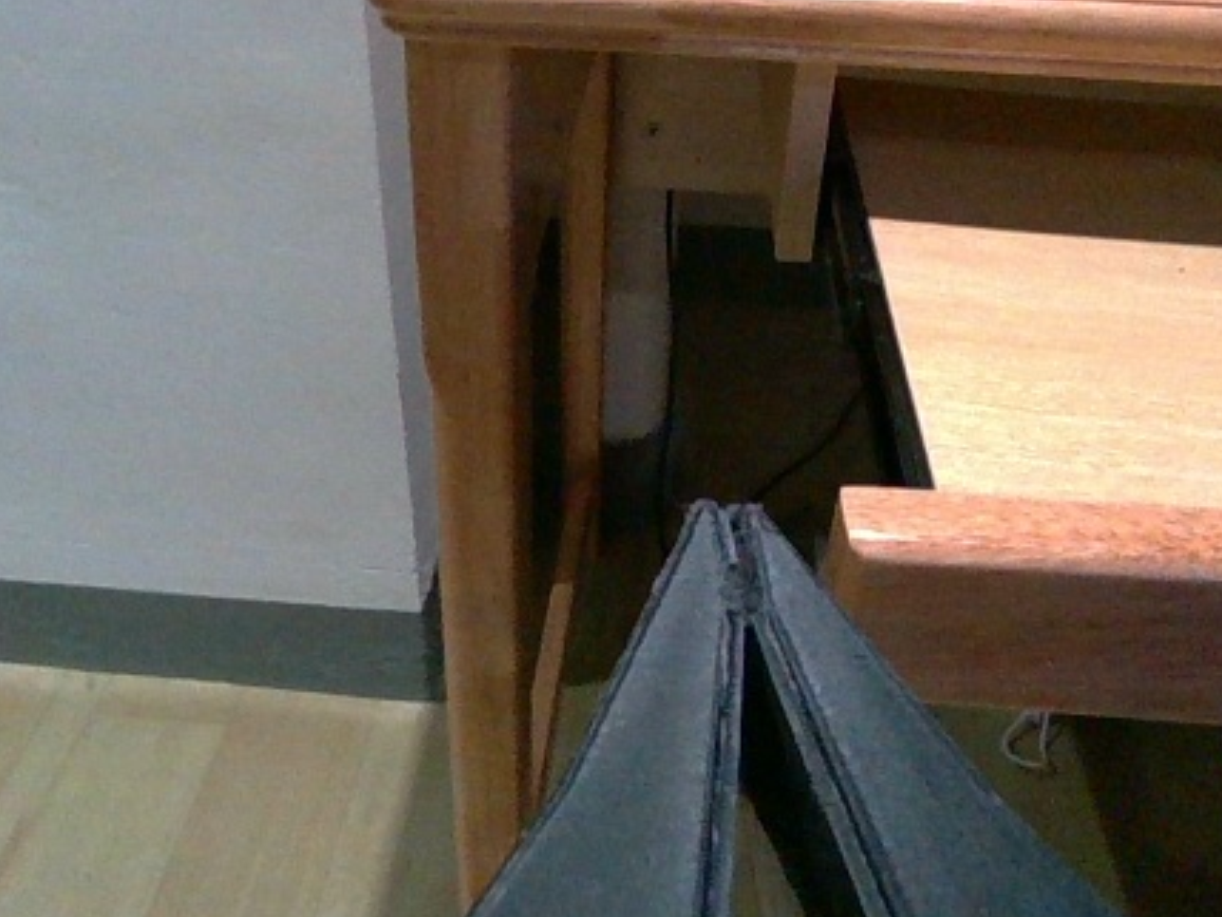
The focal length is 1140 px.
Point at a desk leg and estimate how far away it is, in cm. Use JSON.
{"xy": [460, 89], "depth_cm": 38.3}
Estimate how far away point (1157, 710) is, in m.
0.238
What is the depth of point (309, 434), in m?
0.845
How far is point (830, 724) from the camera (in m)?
0.072
